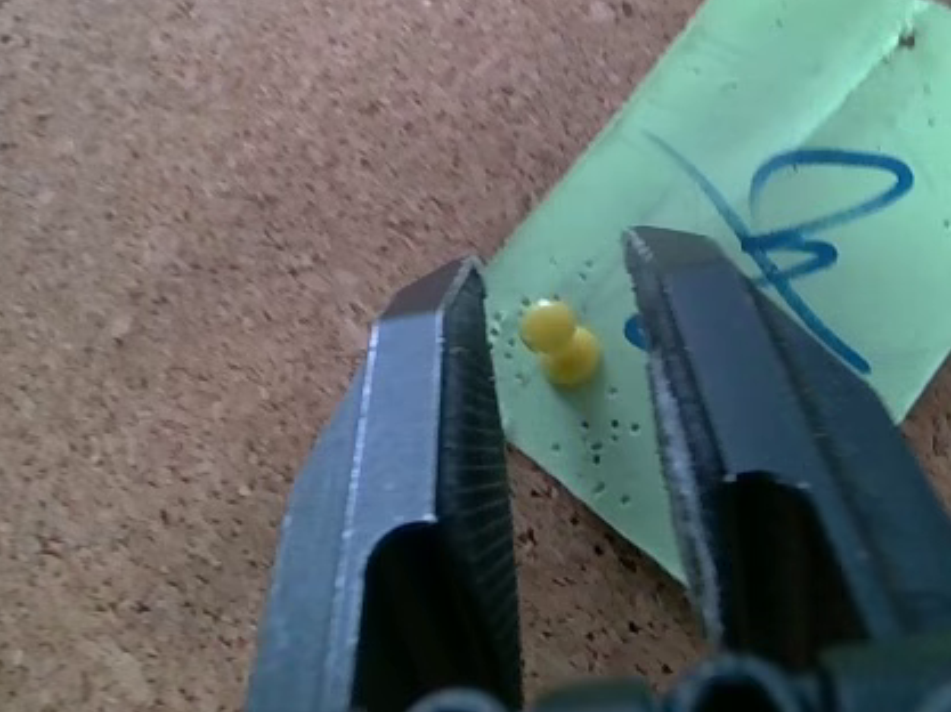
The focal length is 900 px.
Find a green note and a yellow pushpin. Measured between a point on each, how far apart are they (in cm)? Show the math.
Green note: pixel (874, 147), depth ≈ 11.8 cm
Yellow pushpin: pixel (571, 352), depth ≈ 11.1 cm
Gap in the image plane ≈ 4.8 cm
Depth gap = 11.8 - 11.1 = 0.7 cm
Straight-line distance = √(gap in the image plane² + depth gap²) = √(4.8² + 0.7²) = 4.9 cm
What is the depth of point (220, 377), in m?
0.125
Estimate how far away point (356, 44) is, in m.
0.147
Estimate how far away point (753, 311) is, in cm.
7.9
